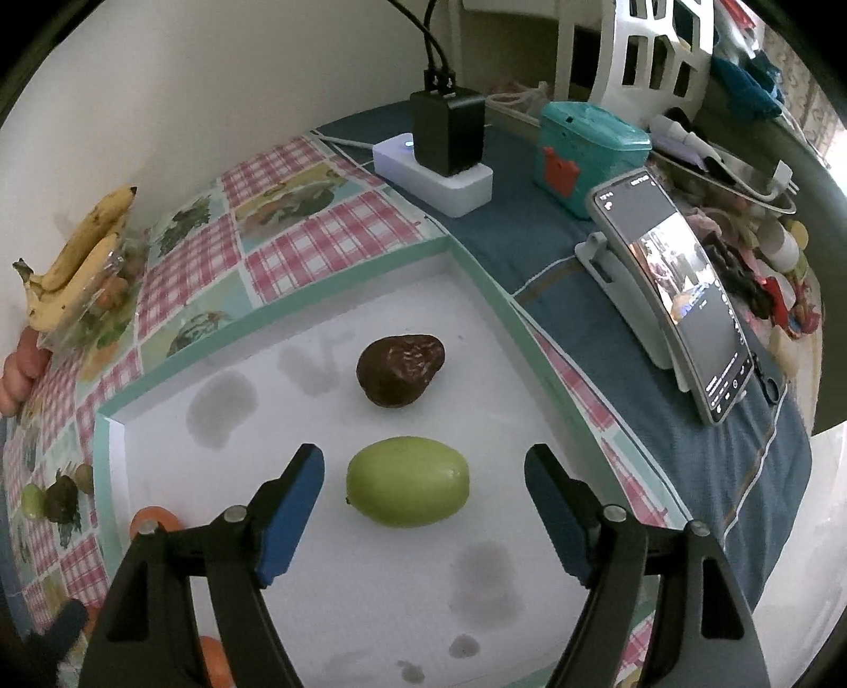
Toward the tray at pixel <469, 598> in the image: is the dark wrinkled fruit at pixel <395, 369> moved up or down? -> Down
Compared with 20 mm, is the dark wrinkled fruit at pixel <395, 369> narrower? Yes or no? -> No
